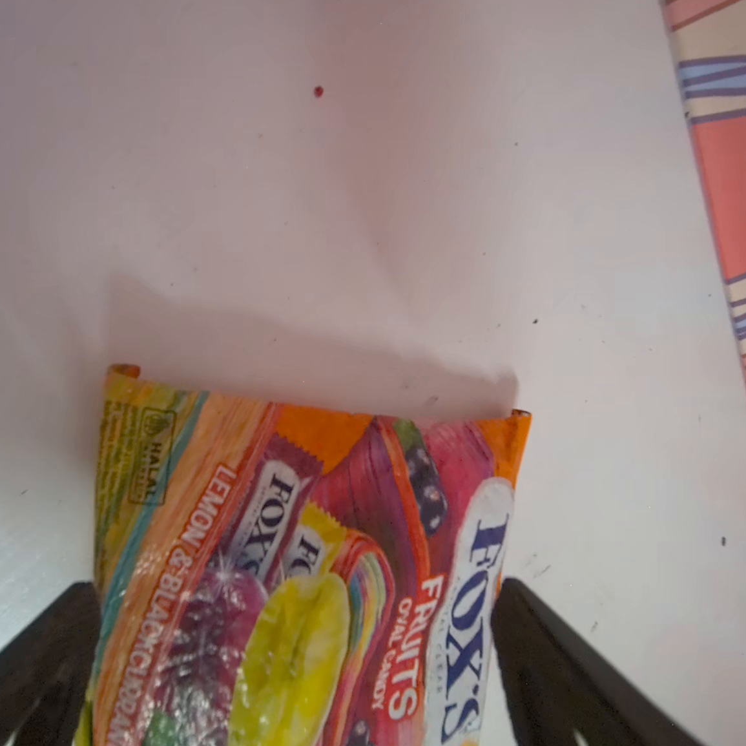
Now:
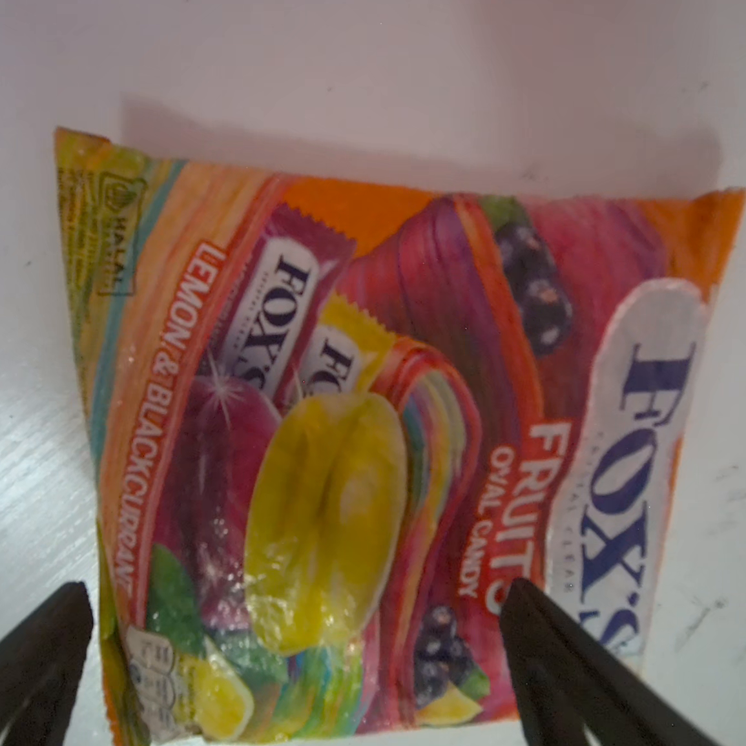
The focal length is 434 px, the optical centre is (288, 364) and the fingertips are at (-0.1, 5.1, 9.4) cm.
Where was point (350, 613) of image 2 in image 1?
[303, 741]
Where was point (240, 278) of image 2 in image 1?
[246, 492]
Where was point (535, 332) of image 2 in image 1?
[427, 520]
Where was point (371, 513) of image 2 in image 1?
[324, 663]
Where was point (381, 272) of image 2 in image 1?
[339, 485]
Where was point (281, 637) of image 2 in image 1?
out of view
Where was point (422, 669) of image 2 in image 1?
out of view
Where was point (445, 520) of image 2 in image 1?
[368, 656]
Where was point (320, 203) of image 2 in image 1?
[299, 430]
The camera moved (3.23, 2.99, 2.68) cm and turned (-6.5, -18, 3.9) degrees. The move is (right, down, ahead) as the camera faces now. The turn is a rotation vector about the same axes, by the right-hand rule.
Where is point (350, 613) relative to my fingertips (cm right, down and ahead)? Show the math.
Same point in image 1: (303, 741)
Lens distortion: small
Corrected for the turn = (303, 741) rotated by (6.5, 18, -3.9) degrees = (462, 677)
Parallax in x = 462 − 350 = 112 px
Pixels from centre = 462 − 288 = 174 px
Depth = (focal length × move right − pixels from centre × move ahead) / parallax = (434 × 3.23 − 174 × 2.68) / 112 = (1401.82 − 466.32) / 112 = 935.5 / 112 = 8.4 cm
Right of the camera ≈ 1.2 cm
Down from the camera ≈ 4.5 cm
Offset = (right, down, depth) − fingertips = (1.2, 4.5, 8.4) − (-0.1, 5.1, 9.4) = (1.3, -0.6, -1.0) cm
Would closing now pinch that exact spot? maybe
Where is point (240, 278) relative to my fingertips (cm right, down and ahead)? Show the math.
Same point in image 1: (246, 492)
Lens distortion: small, but non-square pixels can throw off triangulation
Estimated depth ≈ 7.5 cm
Right of the camera = (x − centre x) × depth / focal length = (240 − 288) × 7.5 / 434 = -0.8 cm
Down from the camera = (y − centre y) × depth / focal length = (278 − 364) × 7.5 / 434 = -1.5 cm
Offset = (right, down, depth) − fingertips = (-0.8, -1.5, 7.5) − (-0.1, 5.1, 9.4) = (-0.7, -6.6, -1.9) cm
Would closing now pinch that exact spot? no
